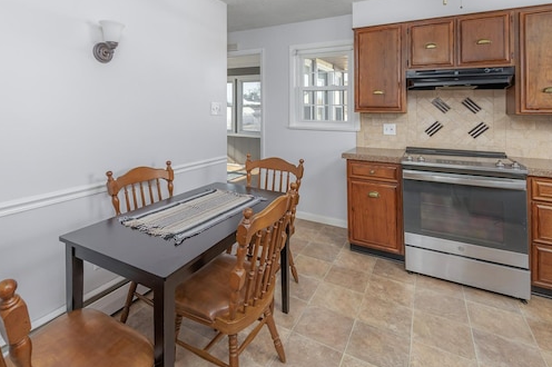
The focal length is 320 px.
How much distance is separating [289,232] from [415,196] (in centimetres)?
128

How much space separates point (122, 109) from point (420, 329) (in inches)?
95.9

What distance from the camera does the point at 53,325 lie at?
4.16ft

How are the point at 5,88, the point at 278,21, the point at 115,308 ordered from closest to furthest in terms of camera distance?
1. the point at 5,88
2. the point at 115,308
3. the point at 278,21

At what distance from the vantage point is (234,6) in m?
3.18

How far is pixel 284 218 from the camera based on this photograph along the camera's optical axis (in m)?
1.52

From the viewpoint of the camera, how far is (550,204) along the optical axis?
249 cm

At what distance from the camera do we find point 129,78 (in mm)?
2152

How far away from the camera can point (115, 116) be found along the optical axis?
2.08 metres

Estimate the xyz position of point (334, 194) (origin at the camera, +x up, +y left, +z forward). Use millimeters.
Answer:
(-115, -673, 3924)

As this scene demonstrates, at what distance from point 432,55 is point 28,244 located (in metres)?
3.37

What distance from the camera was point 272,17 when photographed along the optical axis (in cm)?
358

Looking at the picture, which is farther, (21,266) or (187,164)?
(187,164)

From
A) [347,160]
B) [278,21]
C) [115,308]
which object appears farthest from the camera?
[278,21]

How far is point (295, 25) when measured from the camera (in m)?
3.82

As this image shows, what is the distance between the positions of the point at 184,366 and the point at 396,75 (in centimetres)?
290

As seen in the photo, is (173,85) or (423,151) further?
(423,151)

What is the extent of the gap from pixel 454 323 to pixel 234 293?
168cm

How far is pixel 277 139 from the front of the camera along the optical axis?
416cm

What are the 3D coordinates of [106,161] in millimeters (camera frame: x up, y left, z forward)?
(146, 1145, 2058)

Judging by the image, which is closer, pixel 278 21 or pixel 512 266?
pixel 512 266

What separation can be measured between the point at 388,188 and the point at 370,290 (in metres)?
0.91

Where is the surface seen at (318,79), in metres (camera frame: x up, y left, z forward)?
(1.28, -0.51, 3.95)
